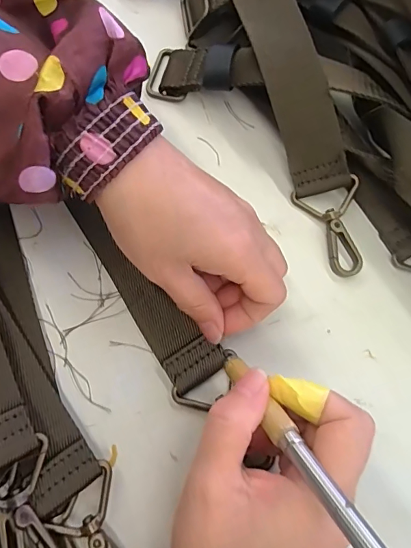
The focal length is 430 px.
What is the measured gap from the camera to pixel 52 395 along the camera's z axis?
23.6cm

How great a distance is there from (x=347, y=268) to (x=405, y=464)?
4.42 inches

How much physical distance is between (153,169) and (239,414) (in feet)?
0.377

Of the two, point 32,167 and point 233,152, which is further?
point 233,152

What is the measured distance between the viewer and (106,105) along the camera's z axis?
0.186 metres

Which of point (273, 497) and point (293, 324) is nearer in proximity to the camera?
point (273, 497)

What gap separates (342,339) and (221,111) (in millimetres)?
174

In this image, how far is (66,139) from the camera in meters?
0.182

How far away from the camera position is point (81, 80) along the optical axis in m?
0.169

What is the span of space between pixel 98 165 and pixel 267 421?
13.4 centimetres

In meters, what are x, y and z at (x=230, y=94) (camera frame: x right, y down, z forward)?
(0.018, -0.130, 0.303)

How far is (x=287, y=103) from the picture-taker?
10.77 inches

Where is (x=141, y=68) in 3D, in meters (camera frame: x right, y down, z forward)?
(-0.032, -0.102, 0.205)

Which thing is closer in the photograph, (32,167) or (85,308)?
(32,167)

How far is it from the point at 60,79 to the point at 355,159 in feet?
0.638

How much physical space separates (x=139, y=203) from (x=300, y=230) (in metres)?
0.129

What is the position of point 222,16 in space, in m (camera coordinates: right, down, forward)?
(0.013, -0.189, 0.304)

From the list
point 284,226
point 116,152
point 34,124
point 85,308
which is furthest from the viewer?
point 284,226

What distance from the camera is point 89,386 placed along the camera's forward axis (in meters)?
0.247

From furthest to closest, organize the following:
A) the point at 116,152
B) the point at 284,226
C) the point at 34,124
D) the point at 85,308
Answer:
the point at 284,226
the point at 85,308
the point at 116,152
the point at 34,124

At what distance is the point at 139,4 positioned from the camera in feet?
1.051

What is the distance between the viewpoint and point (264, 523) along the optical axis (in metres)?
0.176

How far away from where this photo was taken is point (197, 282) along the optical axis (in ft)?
0.741
